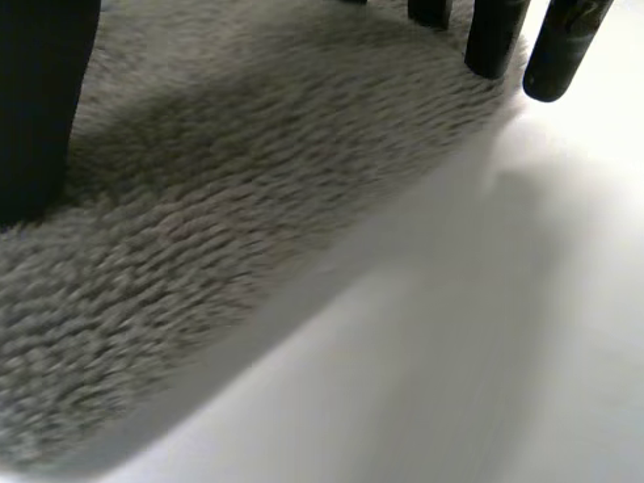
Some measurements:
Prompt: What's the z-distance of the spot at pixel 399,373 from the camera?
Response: 15.8 centimetres

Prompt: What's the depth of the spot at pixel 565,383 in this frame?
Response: 15.7 centimetres

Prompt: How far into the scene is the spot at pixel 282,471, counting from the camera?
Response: 14.0 centimetres

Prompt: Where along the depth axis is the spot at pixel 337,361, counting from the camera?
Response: 16.0 centimetres

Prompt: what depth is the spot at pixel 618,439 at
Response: 14.8 centimetres

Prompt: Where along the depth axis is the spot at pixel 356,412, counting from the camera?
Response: 15.0 centimetres

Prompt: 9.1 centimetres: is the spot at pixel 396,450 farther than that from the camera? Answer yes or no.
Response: yes

